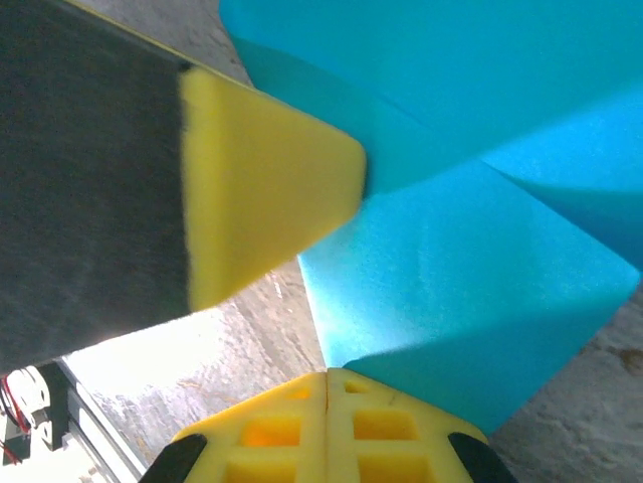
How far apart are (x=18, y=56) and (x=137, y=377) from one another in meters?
0.161

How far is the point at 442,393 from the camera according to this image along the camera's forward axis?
0.256ft

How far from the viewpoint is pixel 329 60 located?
0.267 ft

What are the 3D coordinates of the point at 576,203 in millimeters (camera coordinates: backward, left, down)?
(-61, -40, -6)

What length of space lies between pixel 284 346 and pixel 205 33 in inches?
3.39

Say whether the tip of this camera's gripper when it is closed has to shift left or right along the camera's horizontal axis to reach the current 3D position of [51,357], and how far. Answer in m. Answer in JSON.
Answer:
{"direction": "left", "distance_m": 0.042}

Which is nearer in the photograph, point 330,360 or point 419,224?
point 419,224

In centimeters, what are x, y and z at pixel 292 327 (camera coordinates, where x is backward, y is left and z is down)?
(-10.7, 0.8, 2.3)

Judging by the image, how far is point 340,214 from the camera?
0.252 feet

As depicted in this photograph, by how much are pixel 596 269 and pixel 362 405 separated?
0.045 meters

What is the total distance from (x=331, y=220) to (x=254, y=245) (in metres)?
0.018

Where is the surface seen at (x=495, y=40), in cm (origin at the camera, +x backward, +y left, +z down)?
(-6.3, -2.8, -3.2)

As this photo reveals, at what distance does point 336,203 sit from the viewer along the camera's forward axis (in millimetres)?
75

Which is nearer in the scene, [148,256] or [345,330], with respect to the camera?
[148,256]

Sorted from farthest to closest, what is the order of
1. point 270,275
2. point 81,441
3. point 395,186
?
point 81,441
point 270,275
point 395,186

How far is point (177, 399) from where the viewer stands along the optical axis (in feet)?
0.514

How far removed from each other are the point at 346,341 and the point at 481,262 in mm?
38

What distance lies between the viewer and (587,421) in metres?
0.068

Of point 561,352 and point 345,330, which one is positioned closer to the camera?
point 561,352

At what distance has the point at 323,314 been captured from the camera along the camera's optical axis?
0.312ft

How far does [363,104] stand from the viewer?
0.079 meters

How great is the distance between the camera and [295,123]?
0.062 m

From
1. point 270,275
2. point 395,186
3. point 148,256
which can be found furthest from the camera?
point 270,275

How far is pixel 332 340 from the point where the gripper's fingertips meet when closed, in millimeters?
12

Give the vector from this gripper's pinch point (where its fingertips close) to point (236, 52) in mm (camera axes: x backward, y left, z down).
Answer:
(-3, 22, -82)

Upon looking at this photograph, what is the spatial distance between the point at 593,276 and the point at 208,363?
11.8 cm

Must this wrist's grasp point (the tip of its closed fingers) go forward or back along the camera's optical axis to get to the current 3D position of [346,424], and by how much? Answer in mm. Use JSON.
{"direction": "back", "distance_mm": 27}
